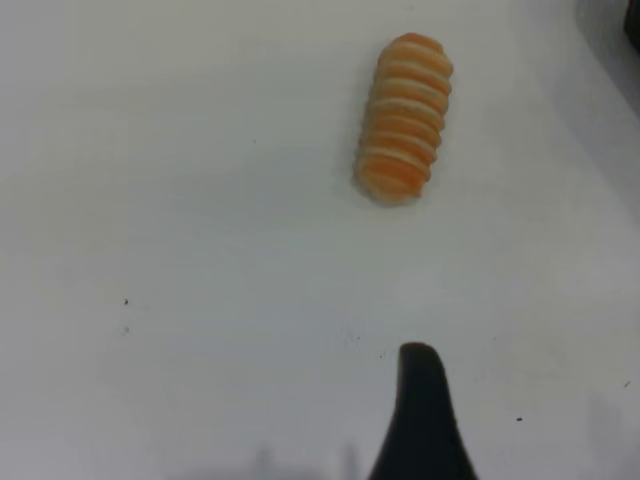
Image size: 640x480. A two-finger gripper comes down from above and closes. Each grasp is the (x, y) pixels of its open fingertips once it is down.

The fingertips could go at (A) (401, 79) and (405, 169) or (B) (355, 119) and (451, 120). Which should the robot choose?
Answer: B

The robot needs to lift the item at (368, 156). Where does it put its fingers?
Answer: [[353, 113], [453, 134]]

